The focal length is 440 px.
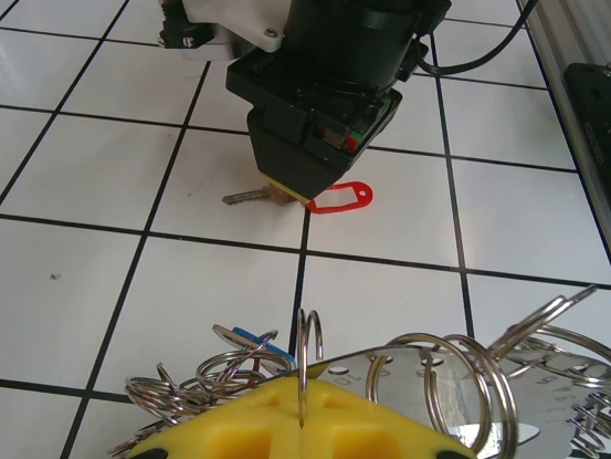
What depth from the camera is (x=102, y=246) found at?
265mm

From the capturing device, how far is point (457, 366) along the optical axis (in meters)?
0.098

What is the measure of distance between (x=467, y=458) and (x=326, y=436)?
0.021 meters

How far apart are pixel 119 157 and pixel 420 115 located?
234 millimetres

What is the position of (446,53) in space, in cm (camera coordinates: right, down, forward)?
(13.2, -16.4, 41.5)

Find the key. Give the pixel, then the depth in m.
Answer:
(248, 197), 0.295 m

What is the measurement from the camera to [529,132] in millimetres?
356

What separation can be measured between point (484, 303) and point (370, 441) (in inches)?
8.37

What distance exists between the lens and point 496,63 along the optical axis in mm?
410

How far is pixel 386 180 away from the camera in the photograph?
31.3cm

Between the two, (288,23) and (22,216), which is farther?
(22,216)

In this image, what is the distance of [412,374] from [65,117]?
330 millimetres

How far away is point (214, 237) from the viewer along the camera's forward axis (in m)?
0.275

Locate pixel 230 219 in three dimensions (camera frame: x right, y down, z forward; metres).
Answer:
(-0.049, -0.006, 0.283)

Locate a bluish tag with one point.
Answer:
(263, 344)

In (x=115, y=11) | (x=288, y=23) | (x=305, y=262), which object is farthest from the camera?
(x=115, y=11)

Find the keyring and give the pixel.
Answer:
(559, 386)

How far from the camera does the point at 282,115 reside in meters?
0.198

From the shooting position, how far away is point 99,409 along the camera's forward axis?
0.688ft

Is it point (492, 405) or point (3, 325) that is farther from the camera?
point (3, 325)
